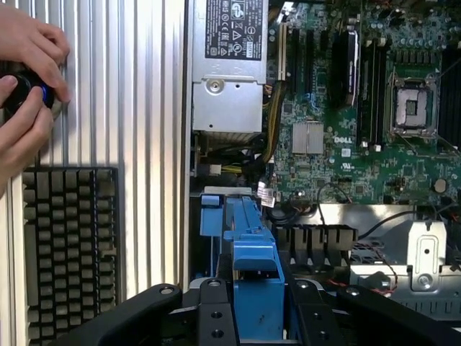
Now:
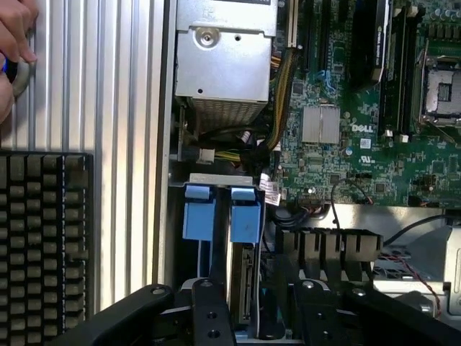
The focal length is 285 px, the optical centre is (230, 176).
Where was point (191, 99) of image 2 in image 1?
[204, 131]
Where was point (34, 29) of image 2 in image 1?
[65, 65]
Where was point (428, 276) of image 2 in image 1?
[395, 261]
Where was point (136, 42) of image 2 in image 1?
[151, 72]
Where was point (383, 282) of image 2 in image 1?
[358, 267]
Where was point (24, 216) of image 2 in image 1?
[63, 221]
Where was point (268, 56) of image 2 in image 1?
[260, 98]
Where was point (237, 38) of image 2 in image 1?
[237, 86]
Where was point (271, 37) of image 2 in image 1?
[263, 84]
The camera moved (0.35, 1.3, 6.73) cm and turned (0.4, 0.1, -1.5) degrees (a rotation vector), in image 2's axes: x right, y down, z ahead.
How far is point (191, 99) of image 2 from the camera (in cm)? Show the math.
Same point in image 1: (204, 131)
Lens distortion: small
Without the rotation = (204, 131) rotated by (-0.4, -0.1, 1.5) degrees = (205, 132)
Disparity in y = 132 − 99 = 33 px
Pixels from centre = 132 − 176 = -44 px
Depth = (focal length × move down − pixels from centre × move ahead) ÷ disparity = (285 × 1.3 − (-44) × 6.73) ÷ 33 = (370.5 − (-296.12)) ÷ 33 = 666.62 ÷ 33 = 20.2 cm
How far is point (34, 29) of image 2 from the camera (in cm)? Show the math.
Same point in image 1: (65, 65)
Lens distortion: small
Without the rotation = (65, 65) rotated by (-0.4, -0.1, 1.5) degrees = (68, 63)
Disparity in x = 68 − 34 = 34 px
Pixels from centre = 68 − 230 = -162 px
Depth = (focal length × move right − pixels from centre × move ahead) ÷ disparity = (285 × 0.35 − (-162) × 6.73) ÷ 34 = (99.75 − (-1090.26)) ÷ 34 = 1190.01 ÷ 34 = 35.0 cm
